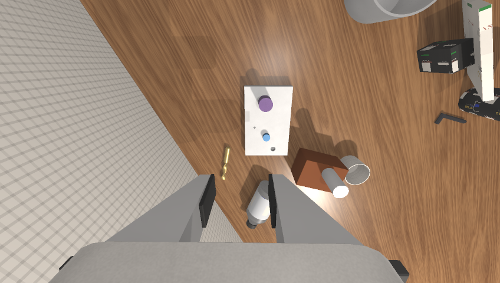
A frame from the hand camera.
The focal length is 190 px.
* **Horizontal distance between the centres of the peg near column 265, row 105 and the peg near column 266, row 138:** 7.9 centimetres
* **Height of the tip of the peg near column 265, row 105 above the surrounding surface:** 3.3 centimetres
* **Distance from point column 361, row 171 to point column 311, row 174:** 14.7 centimetres
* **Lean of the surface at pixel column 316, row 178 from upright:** 90°
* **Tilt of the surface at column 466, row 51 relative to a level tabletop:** 0°
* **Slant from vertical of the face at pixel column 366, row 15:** 4°
